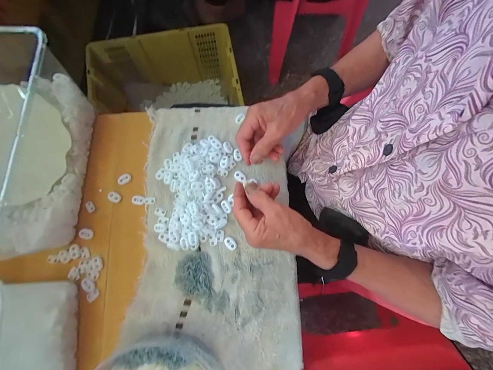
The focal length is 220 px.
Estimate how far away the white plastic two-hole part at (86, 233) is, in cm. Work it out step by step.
Edge pixels: (78, 234), (94, 234)
Physical span ≈ 2.7 cm
Apparent span = 94 − 78 = 16 px
Depth = focal length × physical span / apparent span = 220 × 2.7 / 16 = 37.1 cm
